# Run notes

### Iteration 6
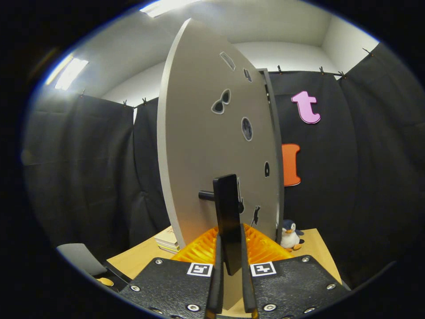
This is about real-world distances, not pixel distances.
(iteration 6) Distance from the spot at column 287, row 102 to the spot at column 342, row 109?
30.2 cm
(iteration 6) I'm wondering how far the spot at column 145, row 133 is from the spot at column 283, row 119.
84.7 cm

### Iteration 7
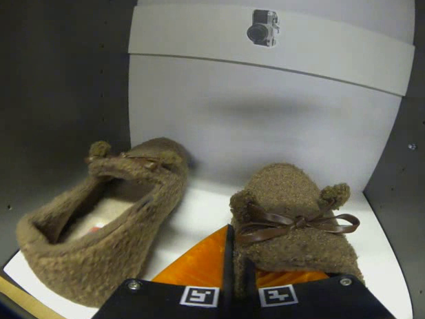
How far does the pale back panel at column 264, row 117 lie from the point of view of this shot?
23.9 cm
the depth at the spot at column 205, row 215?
23.8 cm
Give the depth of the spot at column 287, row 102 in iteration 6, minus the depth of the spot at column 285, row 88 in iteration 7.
35.5 cm

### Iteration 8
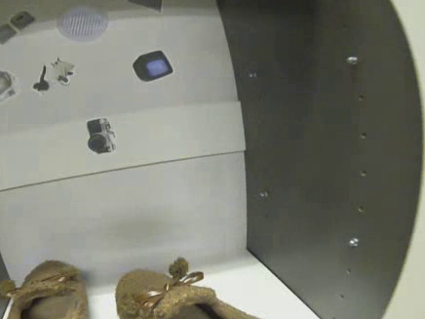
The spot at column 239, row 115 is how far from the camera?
41.1 cm
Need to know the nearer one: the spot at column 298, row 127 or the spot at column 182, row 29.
the spot at column 298, row 127
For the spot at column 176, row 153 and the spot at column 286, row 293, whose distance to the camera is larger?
the spot at column 176, row 153
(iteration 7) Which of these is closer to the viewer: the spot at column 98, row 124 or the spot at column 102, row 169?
the spot at column 102, row 169
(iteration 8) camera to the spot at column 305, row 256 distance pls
31.3 cm

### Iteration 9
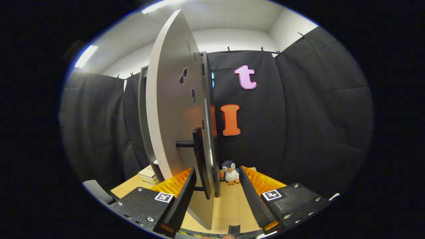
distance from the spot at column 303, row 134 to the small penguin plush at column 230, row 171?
85.3 cm
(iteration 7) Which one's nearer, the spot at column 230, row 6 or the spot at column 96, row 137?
the spot at column 230, row 6
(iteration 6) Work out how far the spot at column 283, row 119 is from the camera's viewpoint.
57.1 cm
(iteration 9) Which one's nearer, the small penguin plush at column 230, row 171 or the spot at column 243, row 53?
the small penguin plush at column 230, row 171
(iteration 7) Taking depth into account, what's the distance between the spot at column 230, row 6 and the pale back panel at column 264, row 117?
14.6 cm
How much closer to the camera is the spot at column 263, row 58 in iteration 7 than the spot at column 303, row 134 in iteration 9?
64.1 cm
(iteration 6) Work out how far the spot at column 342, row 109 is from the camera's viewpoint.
45.6 cm
